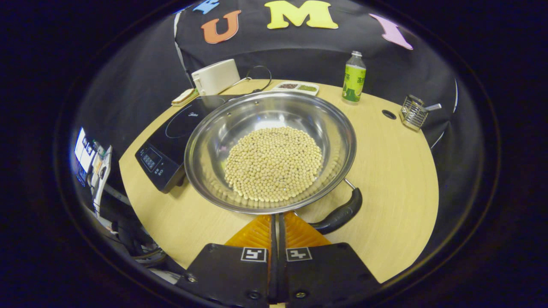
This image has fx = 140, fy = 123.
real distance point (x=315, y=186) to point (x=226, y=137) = 0.186 metres
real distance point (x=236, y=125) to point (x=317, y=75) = 0.577 metres
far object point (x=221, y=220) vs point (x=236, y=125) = point (x=236, y=125)
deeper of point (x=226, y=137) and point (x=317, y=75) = point (x=317, y=75)
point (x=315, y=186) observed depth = 0.182 metres
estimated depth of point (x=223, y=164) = 0.226 metres
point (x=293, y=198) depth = 0.182 metres
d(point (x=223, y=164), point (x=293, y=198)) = 0.133 metres
